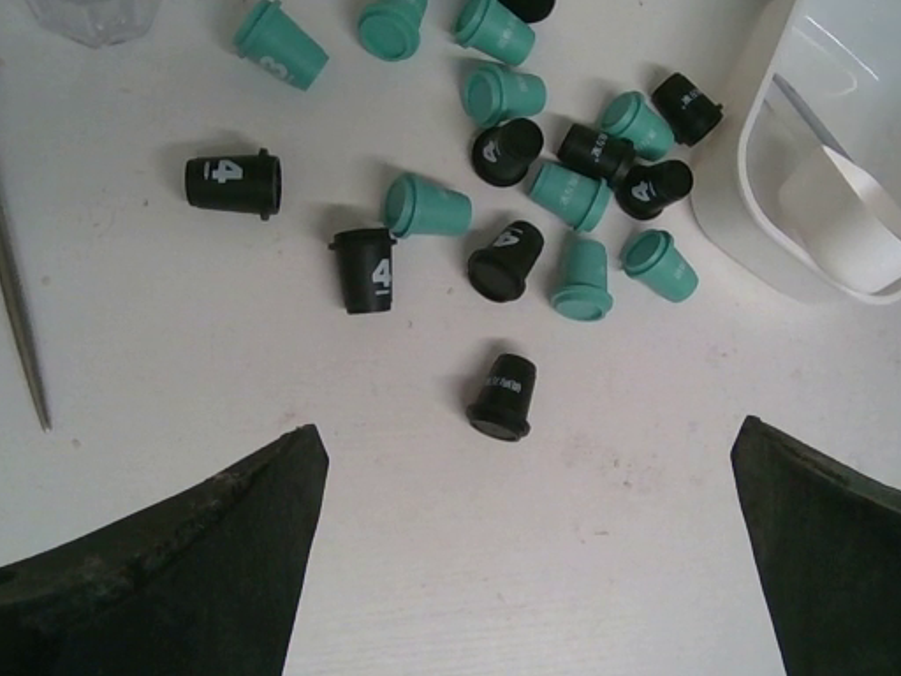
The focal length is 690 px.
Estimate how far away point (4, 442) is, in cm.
31.8
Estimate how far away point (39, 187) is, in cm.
33.6
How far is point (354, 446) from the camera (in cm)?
37.5
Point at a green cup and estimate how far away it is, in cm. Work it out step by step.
Pixel: (488, 29)
Edge pixels: (464, 5), (521, 62)
Apparent span = √((521 − 464)² + (62 − 5)²) = 81 px
Real span ≈ 4.7 cm
Depth = focal length × real span ÷ apparent span = 690 × 4.7 ÷ 81 = 40.0 cm
